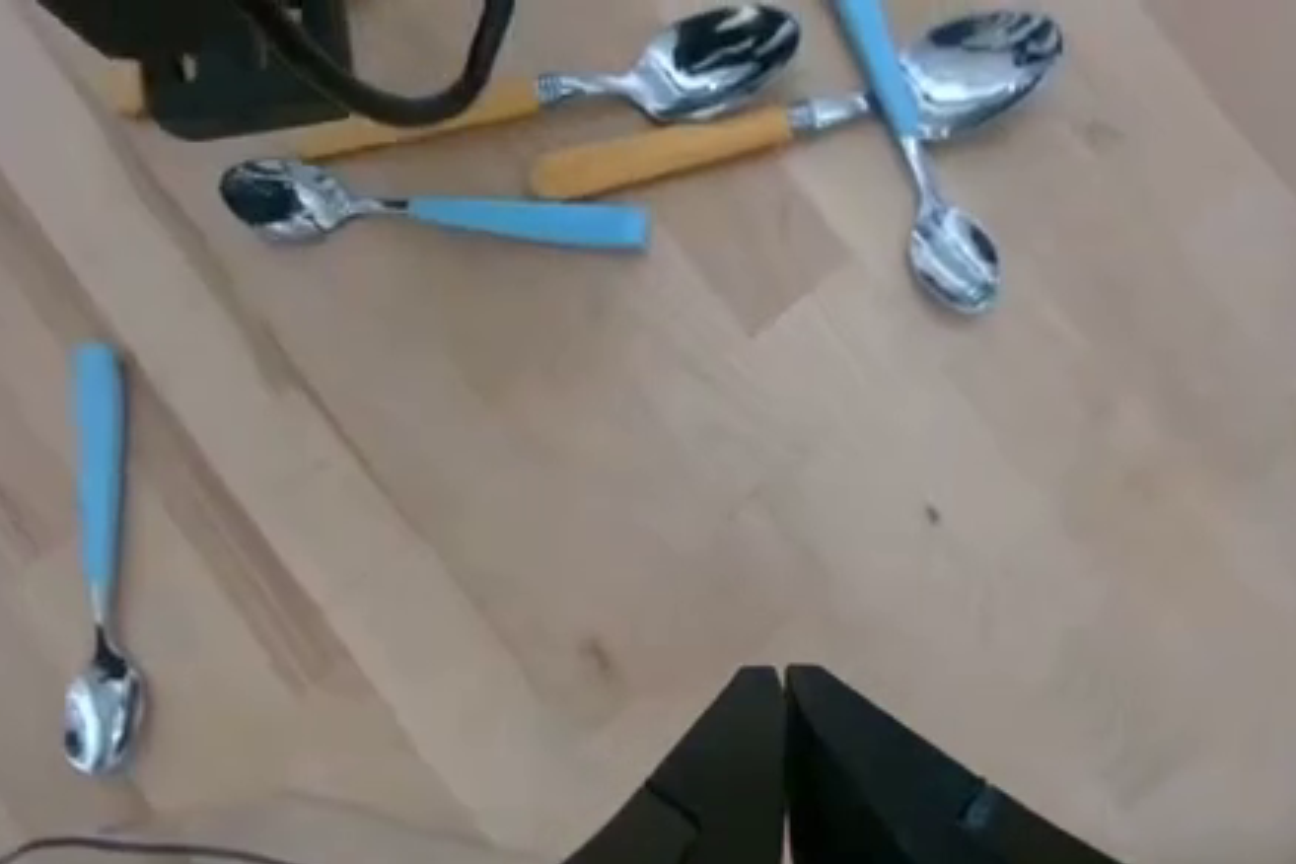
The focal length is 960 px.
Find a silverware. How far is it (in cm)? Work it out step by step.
Location: (105, 690)
Edge pixels: (102, 774), (112, 354)
Apparent size = sqrt((112 - 102)**2 + (774 - 354)**2) = 420 px
Real size ~ 15.4 cm
Depth = focal length * real size / apparent size = 960 * 15.4 / 420 = 35.2 cm
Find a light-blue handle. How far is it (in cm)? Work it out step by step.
Location: (605, 226)
Edge pixels: (414, 216), (648, 229)
Apparent size = sqrt((648 - 414)**2 + (229 - 216)**2) = 234 px
Real size ~ 8.8 cm
Depth = focal length * real size / apparent size = 960 * 8.8 / 234 = 36.1 cm
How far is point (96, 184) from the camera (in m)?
0.360
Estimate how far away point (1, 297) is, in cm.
36.1
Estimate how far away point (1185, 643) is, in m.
0.340
